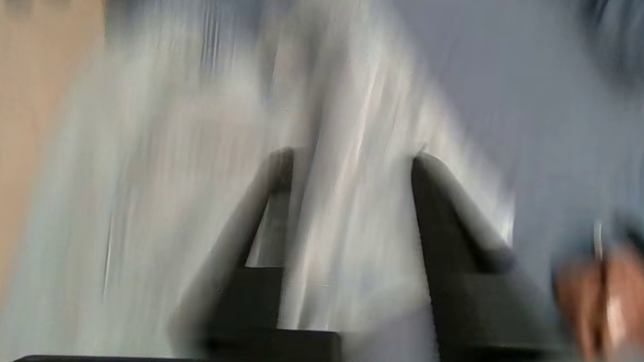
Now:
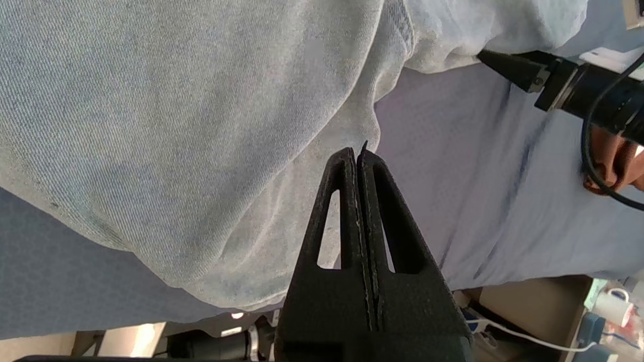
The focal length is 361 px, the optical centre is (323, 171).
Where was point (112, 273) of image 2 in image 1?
out of view
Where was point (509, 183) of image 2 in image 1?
out of view
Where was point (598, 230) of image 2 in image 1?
out of view
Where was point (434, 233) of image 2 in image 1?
out of view
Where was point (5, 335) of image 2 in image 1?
out of view
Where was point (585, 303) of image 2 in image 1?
out of view
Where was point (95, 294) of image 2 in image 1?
out of view
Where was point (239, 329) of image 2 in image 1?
out of view
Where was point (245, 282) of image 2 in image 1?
out of view
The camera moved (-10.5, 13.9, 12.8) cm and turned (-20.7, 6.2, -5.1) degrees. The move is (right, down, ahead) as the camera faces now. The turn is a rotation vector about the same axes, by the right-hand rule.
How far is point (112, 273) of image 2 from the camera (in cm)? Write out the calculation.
Match in image 1: out of view, so can't triangulate
Depth ~ 23.9 cm
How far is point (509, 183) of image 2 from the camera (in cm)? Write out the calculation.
Match in image 1: out of view, so can't triangulate
Depth ~ 48.7 cm
